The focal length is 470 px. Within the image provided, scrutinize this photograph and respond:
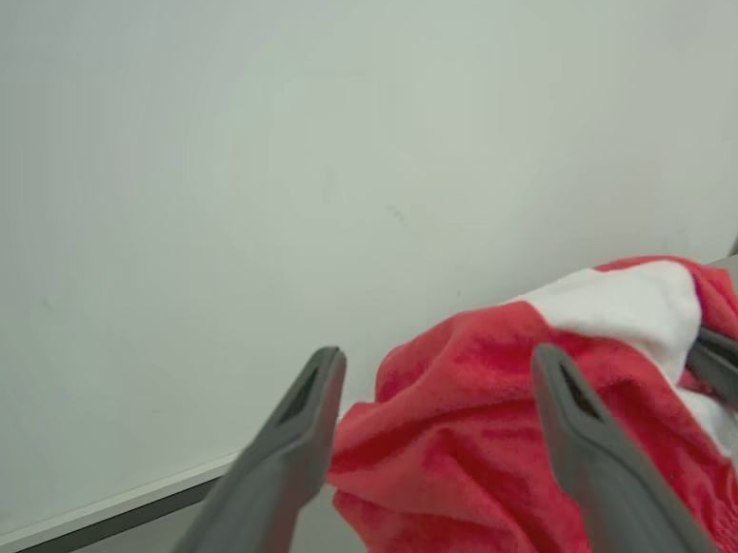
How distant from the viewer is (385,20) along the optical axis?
60.3 cm

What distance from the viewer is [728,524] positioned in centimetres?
12.0

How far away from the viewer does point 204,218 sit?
58.3 cm

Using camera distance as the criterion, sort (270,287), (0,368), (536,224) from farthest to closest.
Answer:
(536,224) → (270,287) → (0,368)

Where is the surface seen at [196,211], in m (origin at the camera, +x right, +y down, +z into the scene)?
(-0.198, -0.074, 0.576)

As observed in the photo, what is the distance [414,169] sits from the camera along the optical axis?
70.5 centimetres

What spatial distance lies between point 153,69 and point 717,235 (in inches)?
62.29

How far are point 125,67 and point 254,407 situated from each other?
464 mm

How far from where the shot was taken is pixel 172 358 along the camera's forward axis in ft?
2.06

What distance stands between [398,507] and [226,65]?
1.697ft

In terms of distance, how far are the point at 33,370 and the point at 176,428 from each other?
0.19 m

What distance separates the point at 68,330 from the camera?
0.55 m

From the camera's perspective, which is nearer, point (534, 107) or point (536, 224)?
point (534, 107)

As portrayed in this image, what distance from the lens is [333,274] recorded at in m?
0.70

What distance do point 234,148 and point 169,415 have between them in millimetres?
365

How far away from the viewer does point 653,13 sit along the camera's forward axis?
827 mm

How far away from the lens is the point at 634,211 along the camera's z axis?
1061mm

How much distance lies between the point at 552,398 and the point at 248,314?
0.60 meters

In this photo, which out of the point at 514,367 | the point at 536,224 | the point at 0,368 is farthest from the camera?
the point at 536,224

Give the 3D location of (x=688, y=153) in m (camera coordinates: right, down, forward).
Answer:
(0.778, -0.305, 1.080)

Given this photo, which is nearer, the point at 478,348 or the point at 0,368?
the point at 478,348

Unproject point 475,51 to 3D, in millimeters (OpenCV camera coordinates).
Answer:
(152, -319, 680)

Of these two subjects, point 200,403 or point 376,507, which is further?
point 200,403
